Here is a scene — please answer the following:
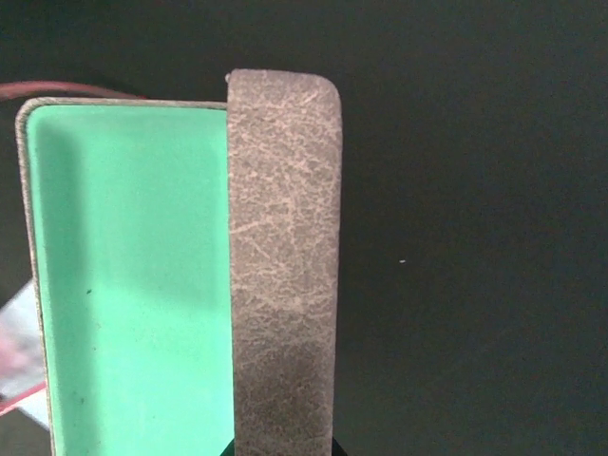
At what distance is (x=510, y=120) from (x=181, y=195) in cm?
29.0

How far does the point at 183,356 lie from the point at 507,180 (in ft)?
0.916

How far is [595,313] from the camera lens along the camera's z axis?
1.133 feet

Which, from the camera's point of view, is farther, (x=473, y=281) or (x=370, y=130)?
(x=473, y=281)

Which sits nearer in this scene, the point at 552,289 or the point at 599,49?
the point at 552,289

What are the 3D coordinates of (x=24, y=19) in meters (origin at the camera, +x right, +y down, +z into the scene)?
(-0.155, -0.116, 0.216)

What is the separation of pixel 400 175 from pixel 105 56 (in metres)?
0.201

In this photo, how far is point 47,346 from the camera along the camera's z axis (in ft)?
0.377

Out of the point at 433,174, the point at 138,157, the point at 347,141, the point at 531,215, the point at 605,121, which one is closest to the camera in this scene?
the point at 138,157

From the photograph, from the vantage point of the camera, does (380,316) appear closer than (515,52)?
Yes

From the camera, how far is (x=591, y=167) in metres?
0.355

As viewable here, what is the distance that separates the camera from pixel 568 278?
1.109ft

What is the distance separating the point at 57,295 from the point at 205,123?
0.068 metres

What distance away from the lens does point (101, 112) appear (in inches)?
4.40

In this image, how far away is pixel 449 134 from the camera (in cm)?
30.7

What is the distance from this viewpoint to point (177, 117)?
4.64 inches

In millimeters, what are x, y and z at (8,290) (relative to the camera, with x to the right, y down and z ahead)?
(-157, 33, 205)

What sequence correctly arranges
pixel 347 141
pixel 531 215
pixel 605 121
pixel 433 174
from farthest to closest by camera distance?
1. pixel 605 121
2. pixel 531 215
3. pixel 433 174
4. pixel 347 141

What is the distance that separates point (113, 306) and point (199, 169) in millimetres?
54

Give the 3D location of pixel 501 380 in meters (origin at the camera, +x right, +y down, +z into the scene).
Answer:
(0.144, 0.112, 0.310)

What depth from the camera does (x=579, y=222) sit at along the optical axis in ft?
1.134

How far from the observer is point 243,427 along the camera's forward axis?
8.0cm

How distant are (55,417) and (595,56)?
1.494 feet
